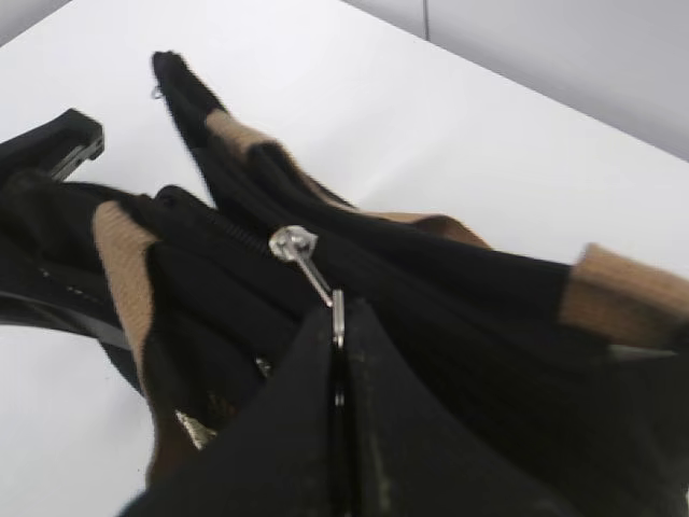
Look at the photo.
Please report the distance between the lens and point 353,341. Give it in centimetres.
10.0
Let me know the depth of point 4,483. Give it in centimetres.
34.0
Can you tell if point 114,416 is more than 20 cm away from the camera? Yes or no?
Yes.
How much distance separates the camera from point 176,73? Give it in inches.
8.0
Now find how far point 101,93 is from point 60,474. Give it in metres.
0.352
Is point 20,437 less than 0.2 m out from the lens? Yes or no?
No.
